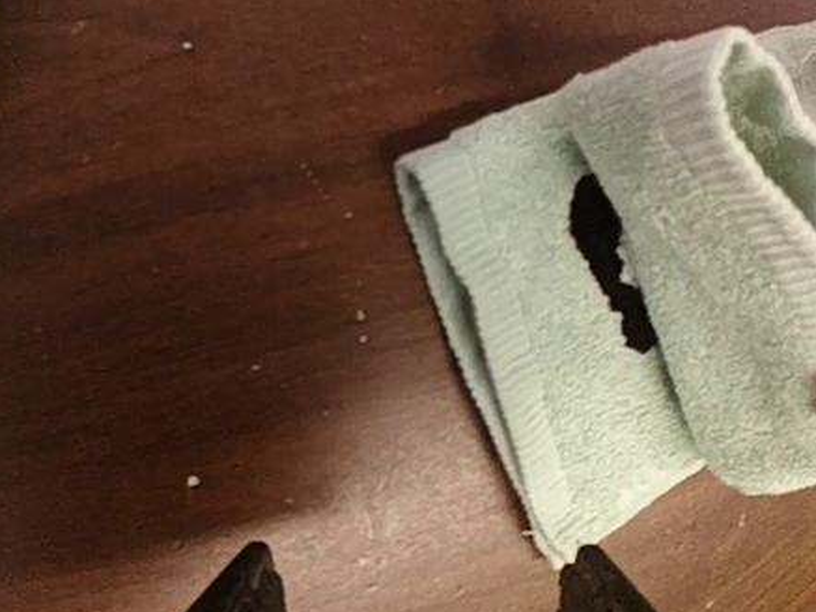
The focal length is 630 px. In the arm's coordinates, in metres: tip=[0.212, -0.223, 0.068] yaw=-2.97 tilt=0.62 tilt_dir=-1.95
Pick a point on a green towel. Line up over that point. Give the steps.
Green towel: at (549, 347)
Where the gripper would land: (337, 484)
Offset right in the image ≈ 0.053 m
Offset up in the image ≈ 0.035 m
Image right, in the arm's axes = (cos(yaw), sin(yaw)) = (cos(-2.97), sin(-2.97)) = (-0.985, -0.171)
Image up, in the arm's axes = (-sin(yaw), cos(yaw)) = (0.171, -0.985)
Move = offset right × image right + offset up × image up = 0.053 × (-0.985, -0.171) + 0.035 × (0.171, -0.985) = (-0.046, -0.044) m
Target = tip + move = (0.212, -0.223) + (-0.046, -0.044) = (0.166, -0.267) m
Distance to move = √((-0.046)² + (-0.044)²) = 0.064 m
Lined up already (within 0.02 m)? 0.064 ≥ 0.02, so no
